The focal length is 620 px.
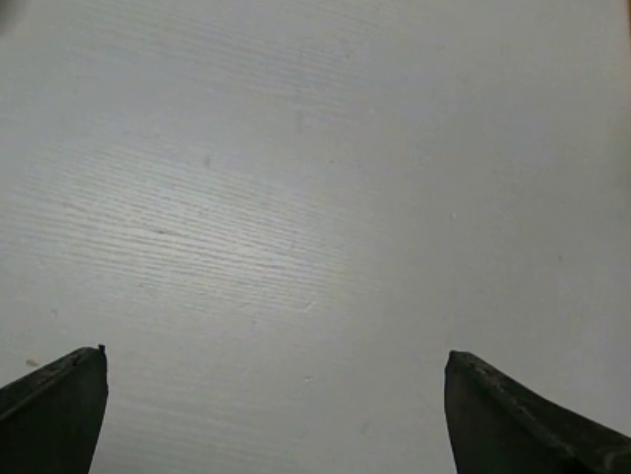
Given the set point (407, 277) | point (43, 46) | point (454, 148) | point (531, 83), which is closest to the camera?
point (43, 46)

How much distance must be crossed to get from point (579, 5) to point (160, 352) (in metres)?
0.397

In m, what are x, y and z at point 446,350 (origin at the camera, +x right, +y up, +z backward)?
(0.086, -0.075, -0.403)

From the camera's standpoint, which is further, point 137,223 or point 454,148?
point 454,148

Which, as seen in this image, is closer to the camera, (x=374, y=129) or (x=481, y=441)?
(x=481, y=441)

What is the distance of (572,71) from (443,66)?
0.108 metres

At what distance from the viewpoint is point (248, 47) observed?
0.394m

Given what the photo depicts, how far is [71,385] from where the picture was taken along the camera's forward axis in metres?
0.123

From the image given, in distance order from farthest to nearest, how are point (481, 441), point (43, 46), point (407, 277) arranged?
point (407, 277) → point (43, 46) → point (481, 441)

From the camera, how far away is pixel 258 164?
1.259 ft

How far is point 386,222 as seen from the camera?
1.328 feet

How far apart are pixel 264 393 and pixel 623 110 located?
0.345 metres

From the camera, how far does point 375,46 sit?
0.423 meters

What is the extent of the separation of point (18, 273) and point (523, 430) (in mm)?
307

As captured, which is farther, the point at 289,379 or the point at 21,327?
the point at 289,379

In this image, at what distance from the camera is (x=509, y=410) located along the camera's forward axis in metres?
0.102

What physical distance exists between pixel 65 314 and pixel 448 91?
288 millimetres

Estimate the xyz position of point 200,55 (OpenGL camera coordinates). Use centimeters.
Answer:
(-7.0, 10.9, -38.3)

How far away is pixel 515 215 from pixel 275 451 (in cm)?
23.0

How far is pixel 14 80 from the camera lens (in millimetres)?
347

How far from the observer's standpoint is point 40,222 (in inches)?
13.34

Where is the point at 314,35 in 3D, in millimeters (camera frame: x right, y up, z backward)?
(-1, 129, -410)

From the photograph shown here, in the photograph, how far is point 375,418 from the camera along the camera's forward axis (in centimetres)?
38.2
